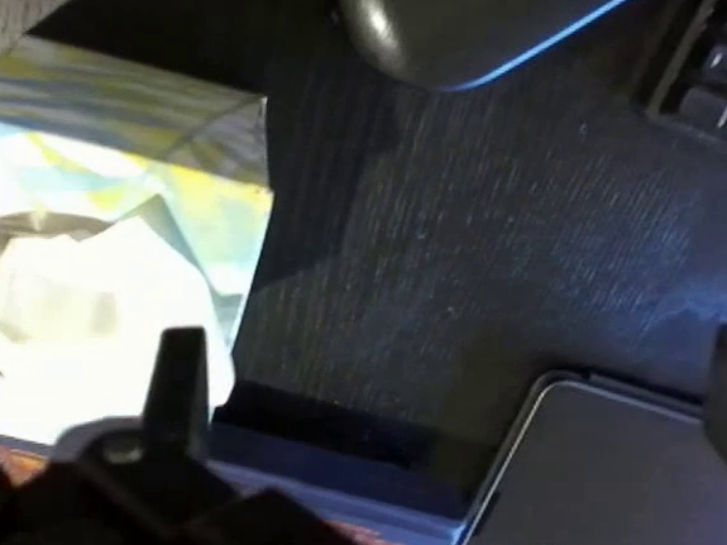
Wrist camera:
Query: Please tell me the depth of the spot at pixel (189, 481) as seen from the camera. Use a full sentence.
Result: The depth of the spot at pixel (189, 481) is 108 mm.
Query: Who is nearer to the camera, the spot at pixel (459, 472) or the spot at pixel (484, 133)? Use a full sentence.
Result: Between the spot at pixel (484, 133) and the spot at pixel (459, 472), the nearer to the camera turns out to be the spot at pixel (484, 133).
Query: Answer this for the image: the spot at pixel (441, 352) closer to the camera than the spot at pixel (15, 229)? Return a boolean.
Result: False
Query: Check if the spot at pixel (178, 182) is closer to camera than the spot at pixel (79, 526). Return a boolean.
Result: False
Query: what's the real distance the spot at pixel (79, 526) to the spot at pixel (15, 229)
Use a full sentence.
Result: The spot at pixel (79, 526) and the spot at pixel (15, 229) are 202 mm apart.
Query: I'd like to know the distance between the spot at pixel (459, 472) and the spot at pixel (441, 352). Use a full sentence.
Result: A straight line from the spot at pixel (459, 472) to the spot at pixel (441, 352) would be 76 mm long.
